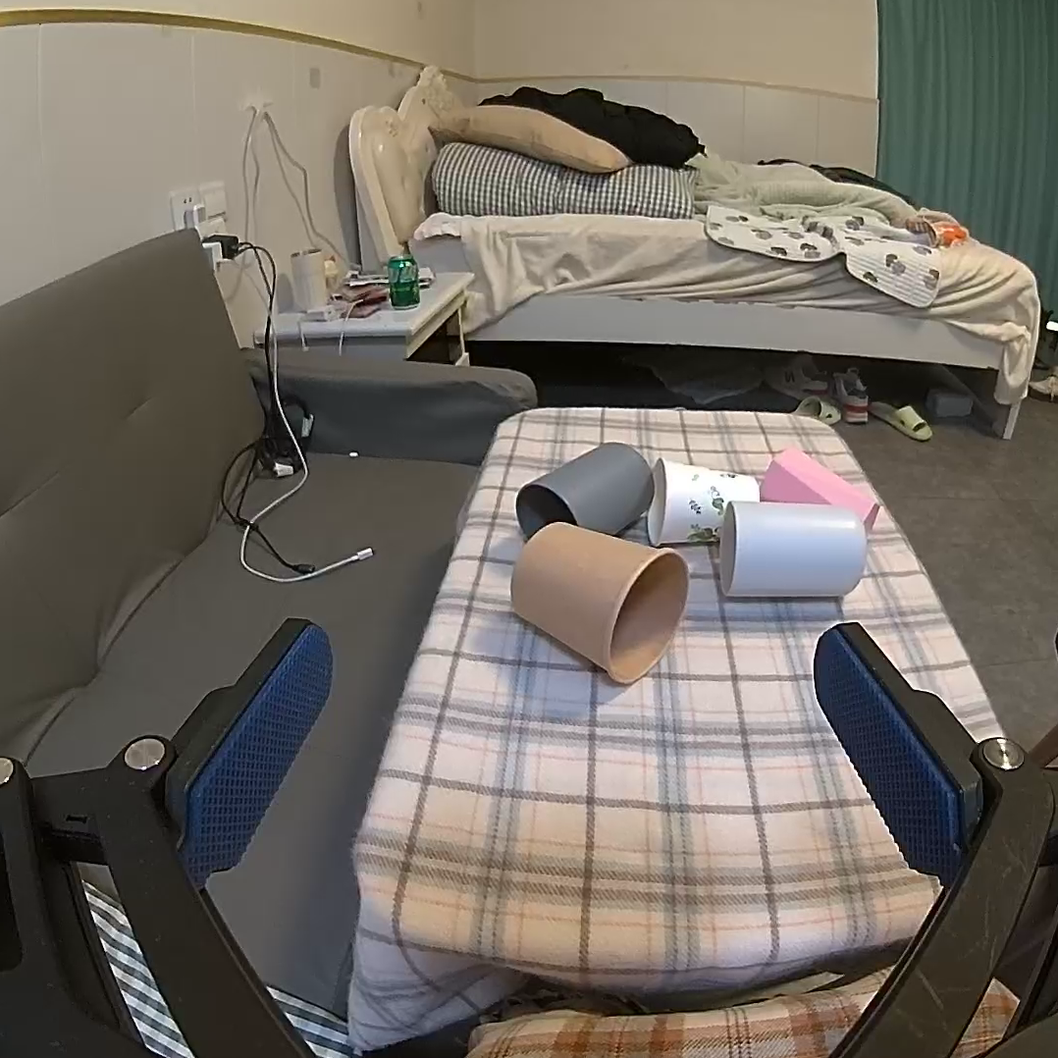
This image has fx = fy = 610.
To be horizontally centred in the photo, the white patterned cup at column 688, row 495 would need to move left.
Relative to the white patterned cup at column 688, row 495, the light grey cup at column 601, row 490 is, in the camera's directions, 6.7 centimeters to the left, 0.4 centimeters up and 0.9 centimeters forward.
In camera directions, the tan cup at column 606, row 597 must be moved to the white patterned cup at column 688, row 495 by 7.1 centimeters to the right, 5.0 centimeters up and 12.4 centimeters forward.
